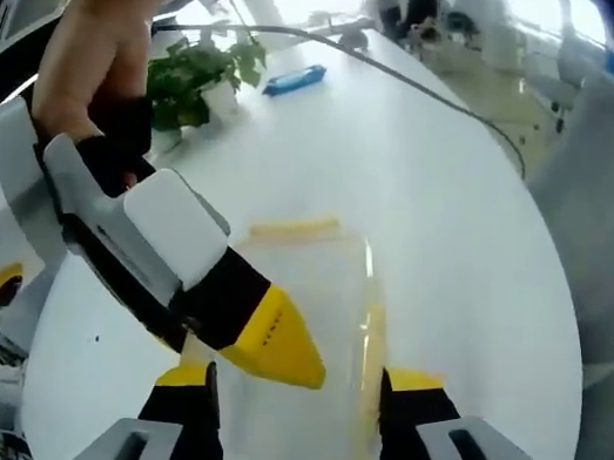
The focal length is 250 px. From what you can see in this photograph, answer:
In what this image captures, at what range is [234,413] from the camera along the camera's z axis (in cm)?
15.7

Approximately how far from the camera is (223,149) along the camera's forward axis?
0.472 meters

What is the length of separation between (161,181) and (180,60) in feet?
1.818

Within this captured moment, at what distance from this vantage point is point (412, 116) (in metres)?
0.342

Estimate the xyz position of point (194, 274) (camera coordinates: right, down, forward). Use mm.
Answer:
(-33, 13, 67)

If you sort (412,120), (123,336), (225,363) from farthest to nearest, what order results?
(412,120), (123,336), (225,363)

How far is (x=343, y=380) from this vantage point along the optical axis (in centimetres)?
15.6

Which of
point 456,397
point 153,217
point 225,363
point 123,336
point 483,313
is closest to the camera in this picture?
point 153,217

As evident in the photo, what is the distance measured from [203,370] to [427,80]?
60.1 cm

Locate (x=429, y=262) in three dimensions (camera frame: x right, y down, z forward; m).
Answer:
(0.104, 0.026, 0.194)

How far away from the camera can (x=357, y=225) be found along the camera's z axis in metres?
0.242

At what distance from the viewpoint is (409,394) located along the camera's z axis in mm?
66

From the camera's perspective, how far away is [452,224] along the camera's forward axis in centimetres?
20.7

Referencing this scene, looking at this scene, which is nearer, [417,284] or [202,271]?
[202,271]

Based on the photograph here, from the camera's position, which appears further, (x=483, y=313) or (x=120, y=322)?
(x=120, y=322)

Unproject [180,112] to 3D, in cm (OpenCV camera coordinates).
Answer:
(-29.5, -28.7, 49.0)

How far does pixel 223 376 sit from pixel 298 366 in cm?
13.8

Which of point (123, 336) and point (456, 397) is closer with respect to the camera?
point (456, 397)

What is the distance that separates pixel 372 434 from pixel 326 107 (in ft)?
1.639

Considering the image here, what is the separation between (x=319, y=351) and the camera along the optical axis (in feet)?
0.577

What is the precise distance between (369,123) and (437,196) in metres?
0.186

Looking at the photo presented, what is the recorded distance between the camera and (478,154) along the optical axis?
25.1 cm

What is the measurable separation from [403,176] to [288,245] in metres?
0.151
